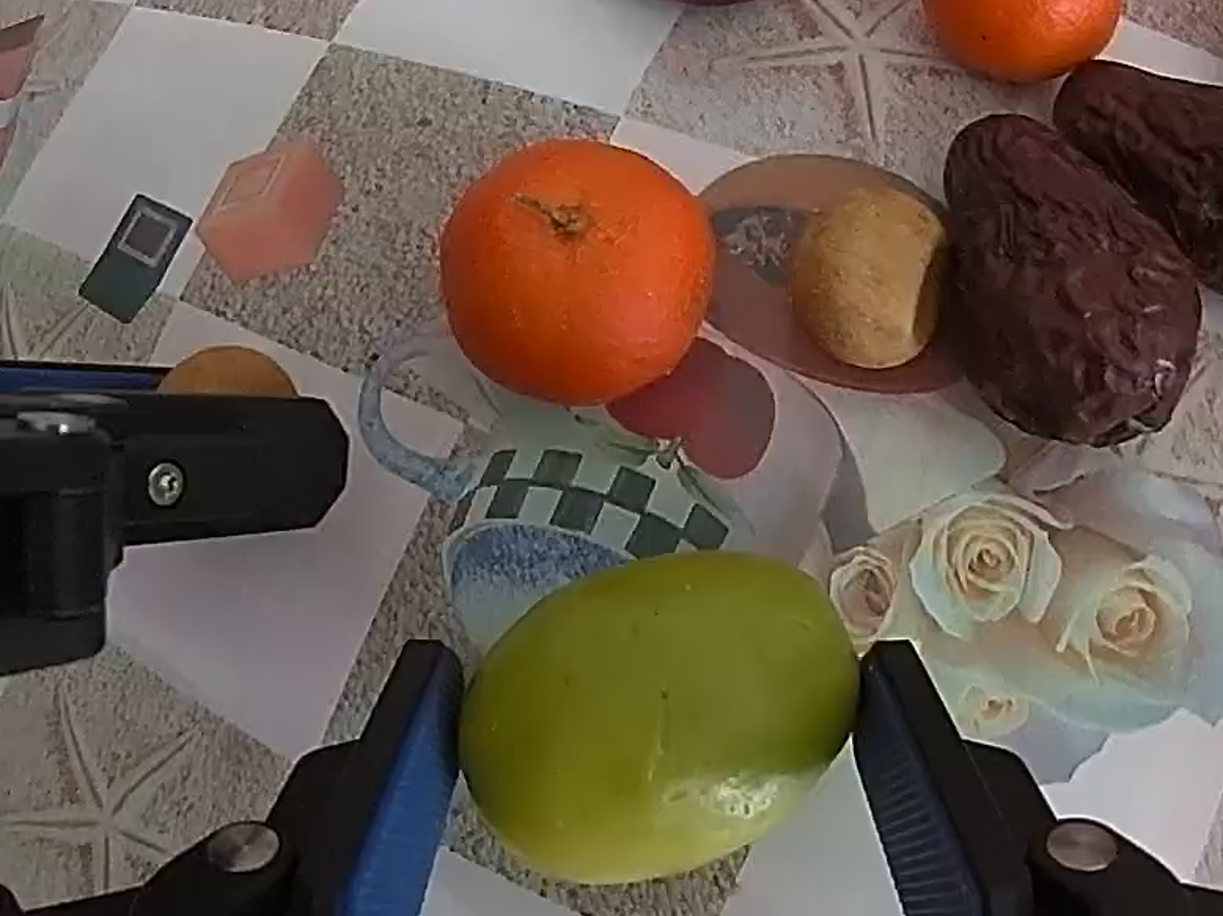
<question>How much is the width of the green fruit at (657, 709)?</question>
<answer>About 4.6 centimeters.</answer>
